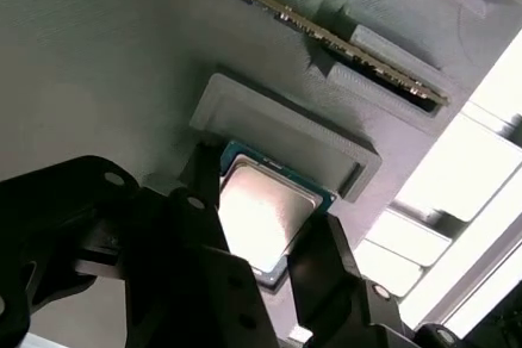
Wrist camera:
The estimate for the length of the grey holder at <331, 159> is 0.059 m.
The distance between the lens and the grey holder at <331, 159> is 0.148 m.
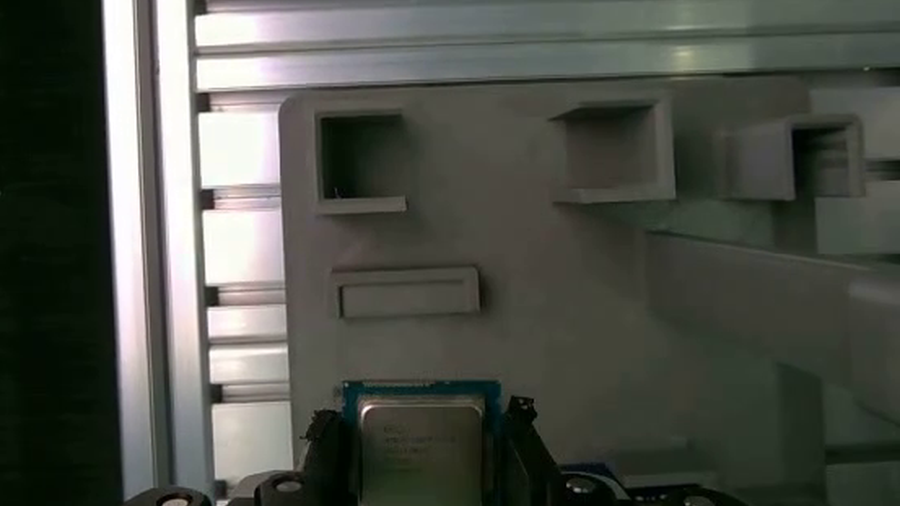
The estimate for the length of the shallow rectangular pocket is 0.056 m.
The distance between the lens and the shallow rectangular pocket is 0.250 m.
